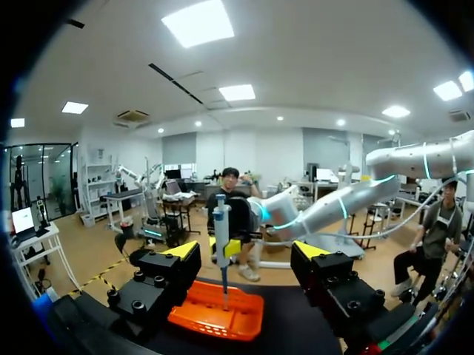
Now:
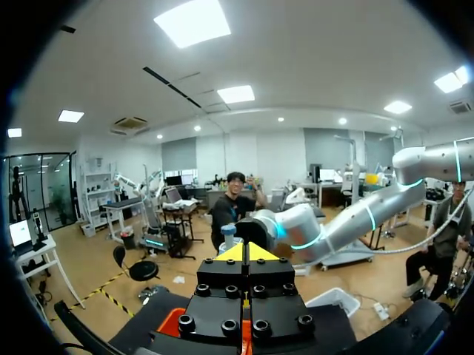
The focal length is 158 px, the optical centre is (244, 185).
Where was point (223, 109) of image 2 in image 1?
[224, 106]
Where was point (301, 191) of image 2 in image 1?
[295, 188]
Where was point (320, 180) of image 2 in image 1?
[316, 179]
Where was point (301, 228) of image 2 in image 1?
[281, 211]
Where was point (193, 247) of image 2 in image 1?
[190, 238]
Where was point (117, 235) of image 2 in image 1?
[116, 225]
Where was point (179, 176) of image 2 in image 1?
[178, 170]
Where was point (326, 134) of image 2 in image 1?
[325, 135]
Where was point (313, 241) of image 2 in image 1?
[291, 222]
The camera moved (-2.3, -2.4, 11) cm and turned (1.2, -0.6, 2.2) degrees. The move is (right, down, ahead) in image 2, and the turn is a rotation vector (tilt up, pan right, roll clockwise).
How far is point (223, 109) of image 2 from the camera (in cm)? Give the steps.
Same point in image 1: (224, 106)
Lens distortion: too large to triangulate
Estimated depth ≈ 326.3 cm
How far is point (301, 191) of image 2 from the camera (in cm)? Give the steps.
Same point in image 1: (295, 188)
Lens distortion: small
Without the rotation = (295, 188) rotated by (-1.2, 0.6, -2.2) degrees = (297, 189)
Parallax in x = 297 - 301 = -4 px, too small to triangulate
Estimated depth ≈ 206.6 cm
